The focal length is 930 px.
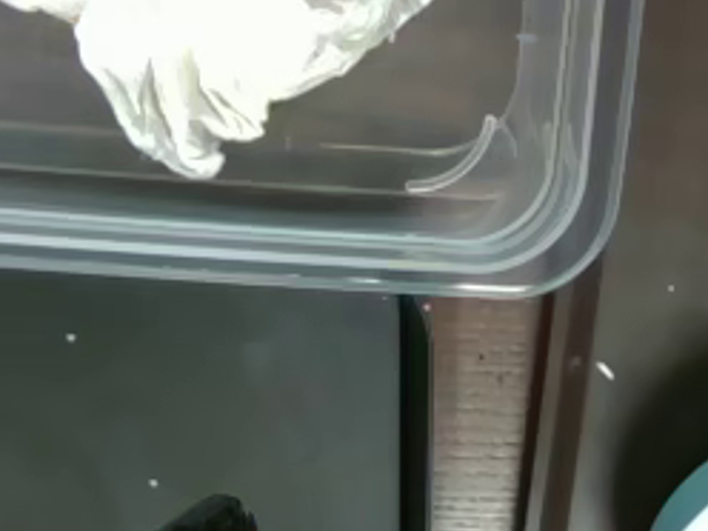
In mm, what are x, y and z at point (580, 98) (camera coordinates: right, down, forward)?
(41, -30, 161)

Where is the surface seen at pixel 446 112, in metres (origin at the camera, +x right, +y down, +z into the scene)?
(0.027, -0.044, 0.263)

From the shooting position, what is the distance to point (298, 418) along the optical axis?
282 millimetres

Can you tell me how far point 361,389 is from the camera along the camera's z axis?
0.279 m

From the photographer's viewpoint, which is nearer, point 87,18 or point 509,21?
point 87,18

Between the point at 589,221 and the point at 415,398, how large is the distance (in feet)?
0.425

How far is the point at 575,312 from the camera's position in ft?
0.881

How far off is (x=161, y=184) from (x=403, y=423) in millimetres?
98

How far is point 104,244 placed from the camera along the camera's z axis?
0.172 m

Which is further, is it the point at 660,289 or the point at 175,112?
the point at 660,289

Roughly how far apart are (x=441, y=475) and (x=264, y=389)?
0.058 meters

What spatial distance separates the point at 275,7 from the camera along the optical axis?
200 millimetres

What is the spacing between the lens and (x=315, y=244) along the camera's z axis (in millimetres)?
173

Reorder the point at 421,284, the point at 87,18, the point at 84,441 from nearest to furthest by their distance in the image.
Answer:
1. the point at 421,284
2. the point at 87,18
3. the point at 84,441

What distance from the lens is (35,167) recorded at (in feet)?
0.912

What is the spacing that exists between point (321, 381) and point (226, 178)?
0.211 feet

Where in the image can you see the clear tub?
(555,132)

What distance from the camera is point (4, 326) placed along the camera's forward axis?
0.940 ft
